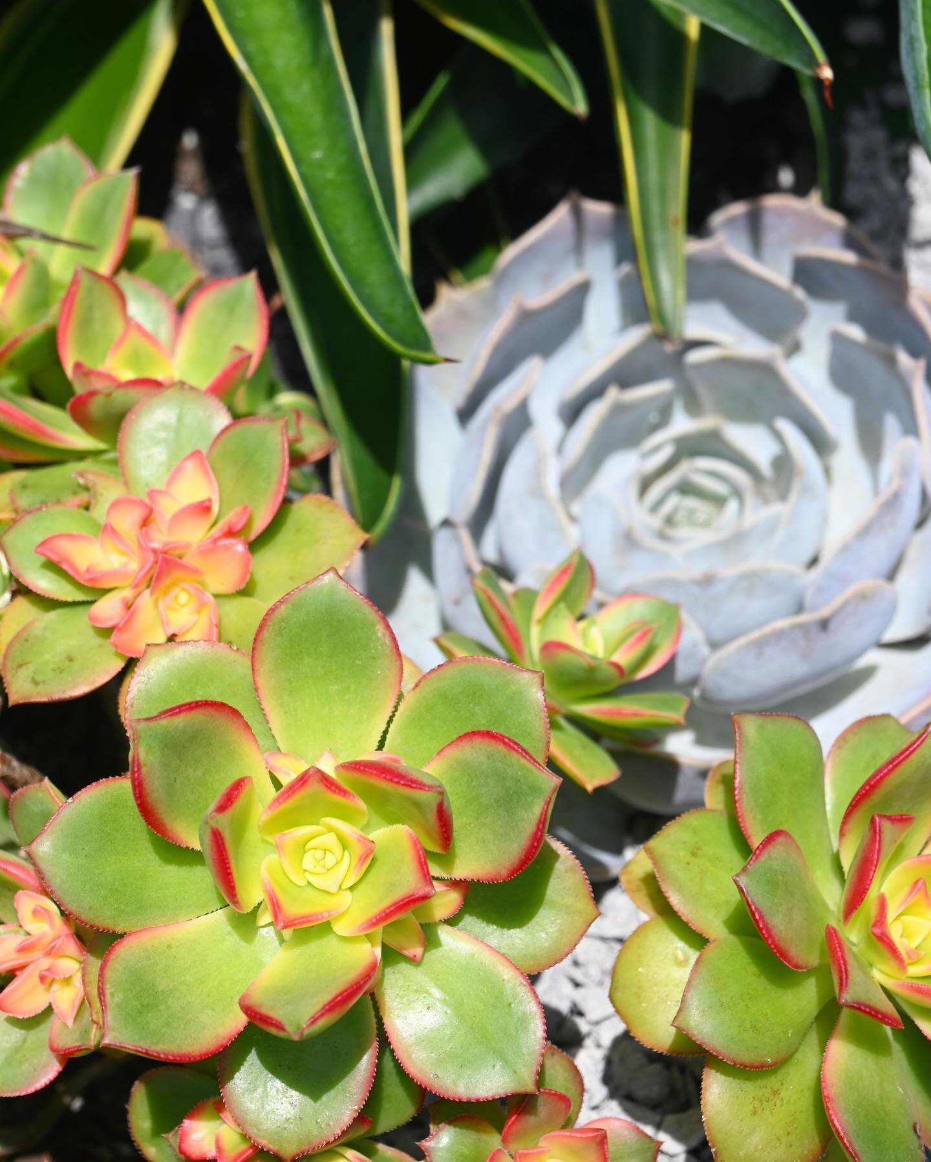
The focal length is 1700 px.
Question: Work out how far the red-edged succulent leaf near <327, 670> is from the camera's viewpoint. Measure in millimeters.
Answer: Looks like 485 millimeters.

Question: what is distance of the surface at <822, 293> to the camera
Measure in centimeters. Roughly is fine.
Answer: Somewhere near 63 centimeters.

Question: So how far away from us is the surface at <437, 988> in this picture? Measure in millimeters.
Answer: It's 473 millimeters away.

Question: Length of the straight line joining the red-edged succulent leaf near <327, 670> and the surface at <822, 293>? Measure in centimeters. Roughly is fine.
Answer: About 26 centimeters apart.

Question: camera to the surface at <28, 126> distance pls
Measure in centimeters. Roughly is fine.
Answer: Its depth is about 66 centimeters.

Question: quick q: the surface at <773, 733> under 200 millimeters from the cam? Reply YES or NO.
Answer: NO

